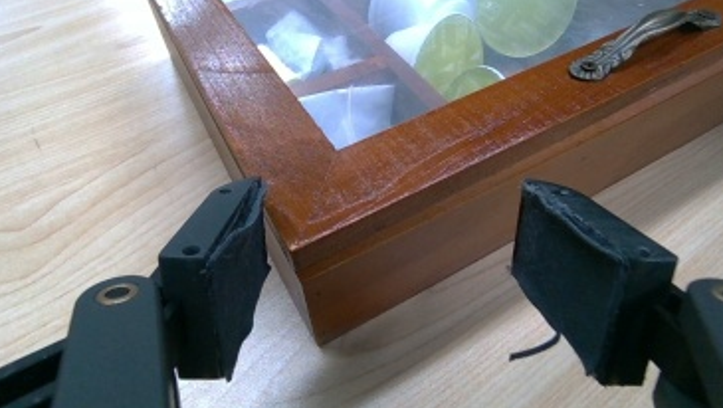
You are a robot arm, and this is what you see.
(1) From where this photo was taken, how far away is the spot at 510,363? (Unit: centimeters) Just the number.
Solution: 14.5
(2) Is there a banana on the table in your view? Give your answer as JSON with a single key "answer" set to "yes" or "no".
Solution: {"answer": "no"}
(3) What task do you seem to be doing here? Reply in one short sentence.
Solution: I seem to be reaching toward a wooden box with a clear lid, perhaps to open or move it.
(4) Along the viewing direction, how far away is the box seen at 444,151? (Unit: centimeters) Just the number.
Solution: 10.1
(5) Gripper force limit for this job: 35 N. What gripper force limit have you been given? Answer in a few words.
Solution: 35 N
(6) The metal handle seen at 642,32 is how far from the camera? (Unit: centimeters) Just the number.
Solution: 12.9
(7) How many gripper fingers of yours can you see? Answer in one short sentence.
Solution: I can see two gripper fingers.
